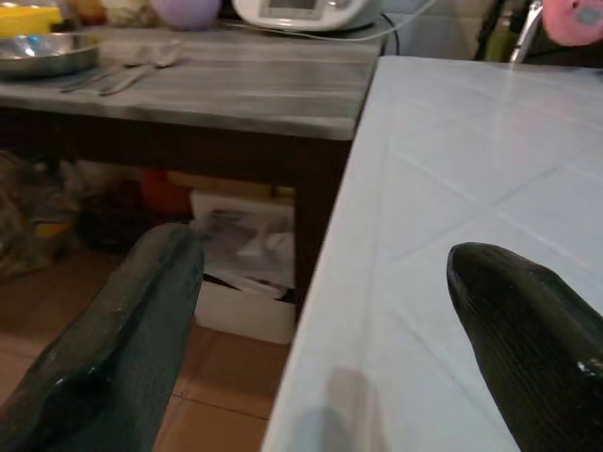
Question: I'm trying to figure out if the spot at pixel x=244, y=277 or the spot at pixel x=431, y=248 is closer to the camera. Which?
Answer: the spot at pixel x=431, y=248

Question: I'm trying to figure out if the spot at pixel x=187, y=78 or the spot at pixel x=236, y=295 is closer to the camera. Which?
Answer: the spot at pixel x=187, y=78

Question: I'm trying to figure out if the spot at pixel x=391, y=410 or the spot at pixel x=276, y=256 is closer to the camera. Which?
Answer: the spot at pixel x=391, y=410

